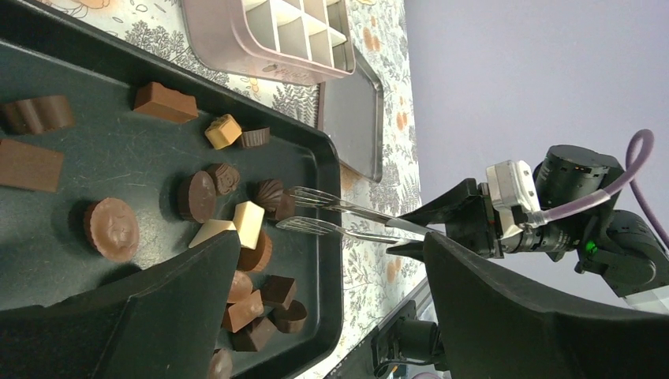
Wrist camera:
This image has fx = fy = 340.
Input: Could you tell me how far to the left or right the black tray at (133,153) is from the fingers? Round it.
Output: It's 5 inches to the left.
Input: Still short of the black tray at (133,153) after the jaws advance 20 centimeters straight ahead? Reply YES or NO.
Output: NO.
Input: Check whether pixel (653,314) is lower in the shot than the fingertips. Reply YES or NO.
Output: YES.
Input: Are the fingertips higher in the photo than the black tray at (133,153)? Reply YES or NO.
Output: NO.
